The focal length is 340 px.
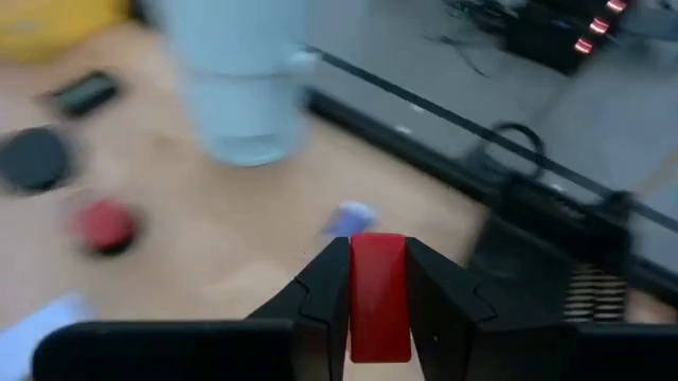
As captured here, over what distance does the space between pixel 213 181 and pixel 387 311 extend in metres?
0.264

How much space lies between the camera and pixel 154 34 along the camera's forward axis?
0.420 meters

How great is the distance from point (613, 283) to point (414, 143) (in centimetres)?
20.1

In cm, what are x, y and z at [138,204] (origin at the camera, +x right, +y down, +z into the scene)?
(-17.3, 1.1, 29.3)

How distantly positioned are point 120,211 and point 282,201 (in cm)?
12.7

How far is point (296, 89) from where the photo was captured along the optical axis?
27.7 cm

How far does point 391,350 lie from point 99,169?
32.4 cm

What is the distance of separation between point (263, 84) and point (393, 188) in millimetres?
156

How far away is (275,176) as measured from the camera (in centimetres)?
32.7

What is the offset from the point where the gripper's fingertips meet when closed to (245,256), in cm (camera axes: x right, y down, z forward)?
(-8.7, 3.4, 17.0)

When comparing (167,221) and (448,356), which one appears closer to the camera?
(448,356)

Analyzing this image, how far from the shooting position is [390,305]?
0.088m

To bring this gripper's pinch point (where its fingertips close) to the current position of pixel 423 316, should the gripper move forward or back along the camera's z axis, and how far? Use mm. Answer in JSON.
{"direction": "back", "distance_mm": 28}

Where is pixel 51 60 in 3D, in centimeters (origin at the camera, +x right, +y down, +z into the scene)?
(-31.6, -14.3, 37.3)

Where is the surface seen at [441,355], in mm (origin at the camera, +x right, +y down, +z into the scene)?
(21, 34, 71)

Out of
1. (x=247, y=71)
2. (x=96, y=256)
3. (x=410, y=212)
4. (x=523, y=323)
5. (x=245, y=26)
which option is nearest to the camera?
(x=523, y=323)

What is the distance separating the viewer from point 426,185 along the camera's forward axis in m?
0.342

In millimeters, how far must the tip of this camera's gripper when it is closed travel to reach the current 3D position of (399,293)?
22

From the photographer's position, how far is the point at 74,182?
0.974 ft

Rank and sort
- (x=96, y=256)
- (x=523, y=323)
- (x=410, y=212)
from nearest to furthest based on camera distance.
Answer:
1. (x=523, y=323)
2. (x=96, y=256)
3. (x=410, y=212)

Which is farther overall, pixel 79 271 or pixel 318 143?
pixel 318 143

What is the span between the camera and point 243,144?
326mm

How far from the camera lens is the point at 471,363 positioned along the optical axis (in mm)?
58

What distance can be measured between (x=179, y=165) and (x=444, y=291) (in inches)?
12.07

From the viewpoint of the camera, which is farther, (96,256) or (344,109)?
(344,109)

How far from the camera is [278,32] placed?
0.759 feet

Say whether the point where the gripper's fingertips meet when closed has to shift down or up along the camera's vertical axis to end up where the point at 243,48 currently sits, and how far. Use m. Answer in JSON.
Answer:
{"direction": "up", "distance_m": 0.113}
